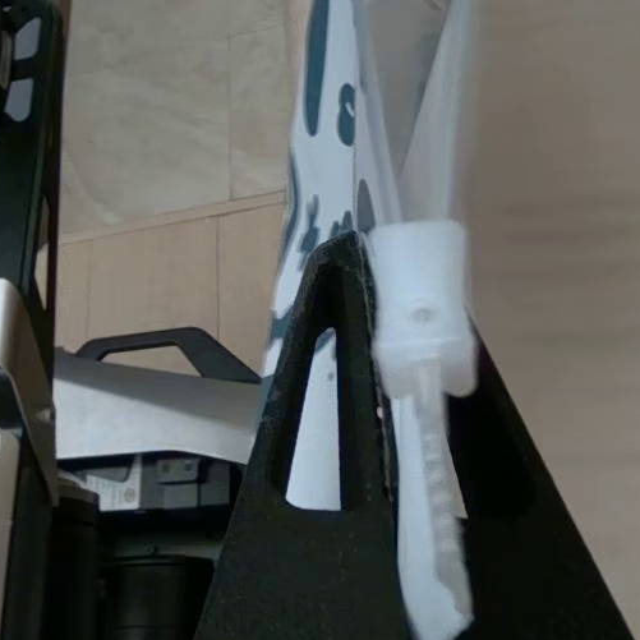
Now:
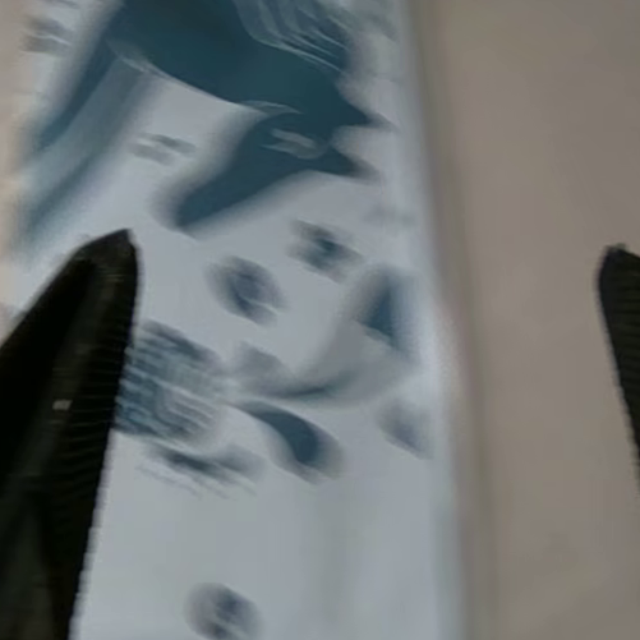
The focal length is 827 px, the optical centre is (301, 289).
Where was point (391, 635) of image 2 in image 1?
out of view
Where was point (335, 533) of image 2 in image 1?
out of view
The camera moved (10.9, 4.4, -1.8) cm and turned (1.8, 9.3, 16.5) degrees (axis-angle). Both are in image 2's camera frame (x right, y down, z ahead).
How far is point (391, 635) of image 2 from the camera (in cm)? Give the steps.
In image 1: out of view, so can't triangulate
Depth by eye ~ 16.7 cm
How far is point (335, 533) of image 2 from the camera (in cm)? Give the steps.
In image 1: out of view, so can't triangulate
Depth by eye ~ 17.9 cm
